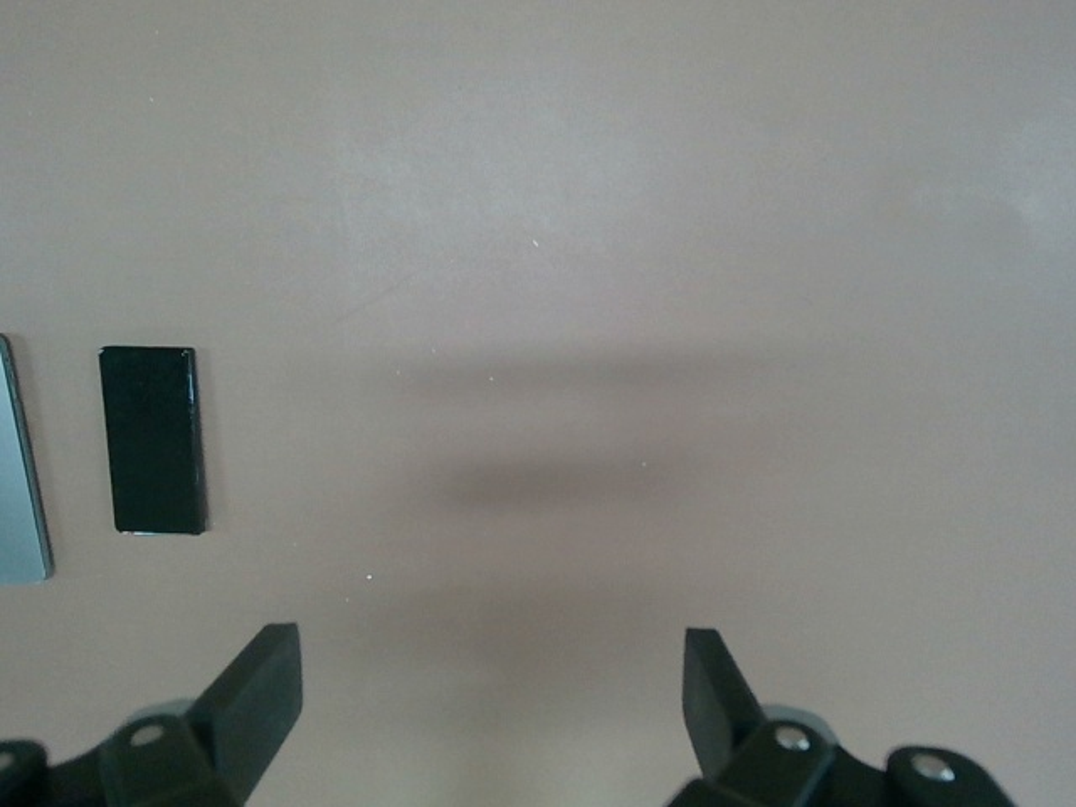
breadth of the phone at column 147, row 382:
8 cm
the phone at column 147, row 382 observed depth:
52 cm
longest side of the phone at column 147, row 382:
16 cm
